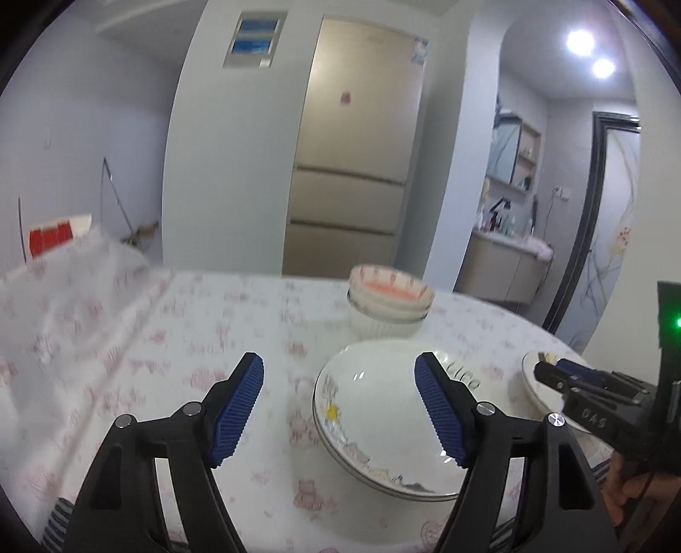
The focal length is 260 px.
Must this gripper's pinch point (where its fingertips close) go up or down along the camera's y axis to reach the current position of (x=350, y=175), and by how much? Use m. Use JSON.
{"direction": "up", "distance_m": 0.529}

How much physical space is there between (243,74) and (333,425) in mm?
1841

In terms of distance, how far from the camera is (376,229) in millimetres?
1205

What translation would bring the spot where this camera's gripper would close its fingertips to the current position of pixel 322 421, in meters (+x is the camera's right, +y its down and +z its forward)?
(-0.014, 0.073, 0.059)

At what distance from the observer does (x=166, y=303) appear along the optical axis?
1.170ft

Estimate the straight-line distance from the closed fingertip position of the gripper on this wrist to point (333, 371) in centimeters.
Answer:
13.5

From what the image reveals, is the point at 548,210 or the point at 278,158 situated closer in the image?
the point at 278,158

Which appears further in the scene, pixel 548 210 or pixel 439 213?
pixel 548 210

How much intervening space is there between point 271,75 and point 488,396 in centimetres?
182.4

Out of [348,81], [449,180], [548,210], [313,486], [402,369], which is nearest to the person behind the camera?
[313,486]

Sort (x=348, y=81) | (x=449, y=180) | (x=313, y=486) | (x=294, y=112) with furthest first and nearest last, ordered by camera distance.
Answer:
(x=294, y=112), (x=449, y=180), (x=348, y=81), (x=313, y=486)

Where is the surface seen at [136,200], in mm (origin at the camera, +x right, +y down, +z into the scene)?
(-2533, -1075, 2391)

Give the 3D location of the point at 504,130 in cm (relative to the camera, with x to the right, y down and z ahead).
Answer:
(127.6, -121.4, 146.3)

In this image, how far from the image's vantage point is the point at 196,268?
5.423 feet

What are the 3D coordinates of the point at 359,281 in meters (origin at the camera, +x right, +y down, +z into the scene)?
(0.024, -0.006, 0.336)

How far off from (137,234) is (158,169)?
95.4 cm

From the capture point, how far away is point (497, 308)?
588 millimetres

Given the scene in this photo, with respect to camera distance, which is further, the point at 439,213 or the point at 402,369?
the point at 439,213

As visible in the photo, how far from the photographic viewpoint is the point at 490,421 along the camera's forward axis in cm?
6.2

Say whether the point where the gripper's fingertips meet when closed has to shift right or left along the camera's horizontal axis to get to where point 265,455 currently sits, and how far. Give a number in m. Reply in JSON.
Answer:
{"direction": "left", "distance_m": 0.064}

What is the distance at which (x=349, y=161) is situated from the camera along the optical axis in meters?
1.052

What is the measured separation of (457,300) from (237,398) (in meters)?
0.603

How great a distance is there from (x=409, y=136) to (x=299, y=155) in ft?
1.674

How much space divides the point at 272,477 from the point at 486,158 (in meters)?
1.588

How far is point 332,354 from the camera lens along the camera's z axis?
0.337 meters

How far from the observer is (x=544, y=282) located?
167.1cm

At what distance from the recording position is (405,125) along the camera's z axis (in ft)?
3.303
